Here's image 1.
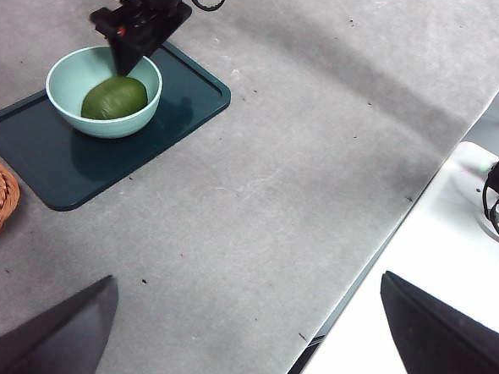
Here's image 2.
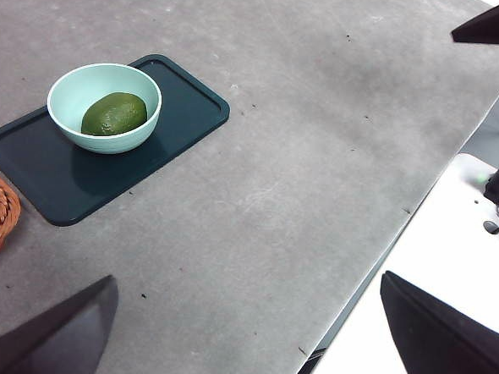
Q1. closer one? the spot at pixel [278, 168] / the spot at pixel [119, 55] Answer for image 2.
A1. The spot at pixel [278, 168]

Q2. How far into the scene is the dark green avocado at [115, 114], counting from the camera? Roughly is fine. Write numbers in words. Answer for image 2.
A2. Four hundred thirty-four millimetres

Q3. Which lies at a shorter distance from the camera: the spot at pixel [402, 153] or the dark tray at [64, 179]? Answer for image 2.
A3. The dark tray at [64, 179]

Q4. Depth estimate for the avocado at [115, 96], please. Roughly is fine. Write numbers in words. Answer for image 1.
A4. Four hundred twenty-seven millimetres

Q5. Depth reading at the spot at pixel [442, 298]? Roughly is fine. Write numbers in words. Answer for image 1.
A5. Four hundred five millimetres

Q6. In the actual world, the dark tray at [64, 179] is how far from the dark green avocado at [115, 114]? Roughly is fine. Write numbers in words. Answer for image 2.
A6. Ninety-four millimetres

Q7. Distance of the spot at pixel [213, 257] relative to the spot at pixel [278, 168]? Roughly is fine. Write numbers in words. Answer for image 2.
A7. One hundred forty-eight millimetres

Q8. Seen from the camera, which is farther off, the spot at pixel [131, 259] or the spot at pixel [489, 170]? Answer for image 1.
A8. The spot at pixel [489, 170]

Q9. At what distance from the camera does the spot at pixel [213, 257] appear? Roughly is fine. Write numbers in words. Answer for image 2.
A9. Four hundred six millimetres

